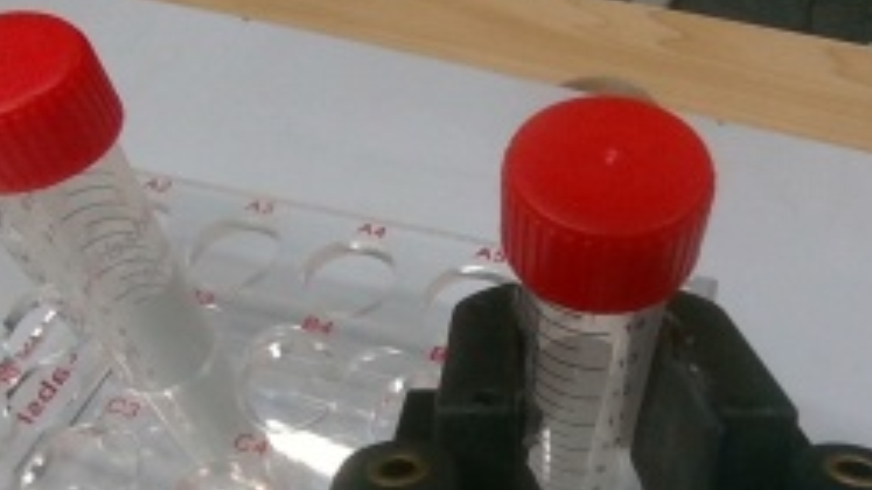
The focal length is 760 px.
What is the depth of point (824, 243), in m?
0.236
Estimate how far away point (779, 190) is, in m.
0.251
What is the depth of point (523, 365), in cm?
8.0
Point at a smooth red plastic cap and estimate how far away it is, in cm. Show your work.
Location: (607, 166)
Opposite edges: (607, 99), (607, 313)
Apparent size = 313 − 99 = 214 px
Physical size ≈ 1.8 cm
Distance from the camera = focal length × physical size / apparent size = 760 × 1.8 / 214 = 6.4 cm
